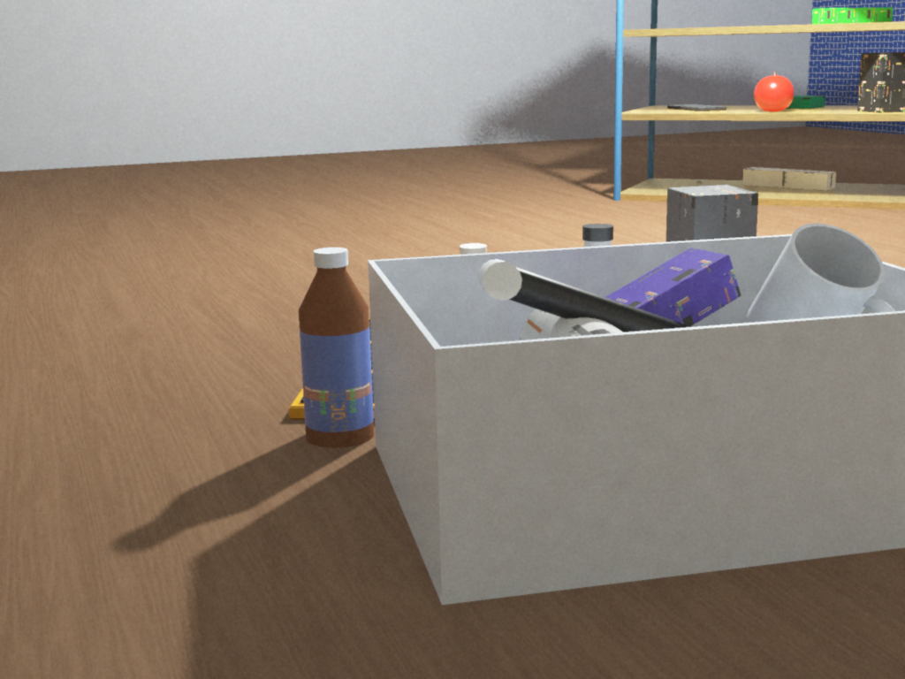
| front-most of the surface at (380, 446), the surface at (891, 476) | The surface at (891, 476). |
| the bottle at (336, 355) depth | 96.5 centimetres. |
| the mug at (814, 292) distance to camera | 76.6 centimetres. |
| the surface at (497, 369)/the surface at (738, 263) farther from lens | The surface at (738, 263). |
